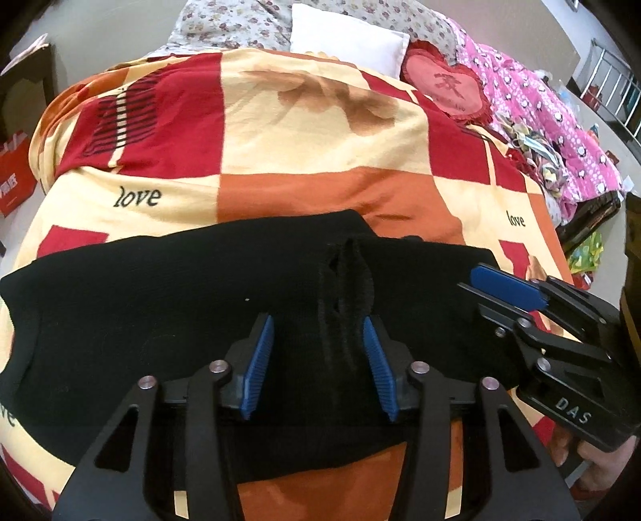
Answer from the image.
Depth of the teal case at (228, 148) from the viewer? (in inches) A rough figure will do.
This photo doesn't show any teal case.
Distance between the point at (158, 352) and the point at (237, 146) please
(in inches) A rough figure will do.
My estimate is 8 inches.
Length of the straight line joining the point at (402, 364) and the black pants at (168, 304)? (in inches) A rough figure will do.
Roughly 5 inches in a straight line.
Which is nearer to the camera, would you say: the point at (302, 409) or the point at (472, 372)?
The point at (302, 409), I think.
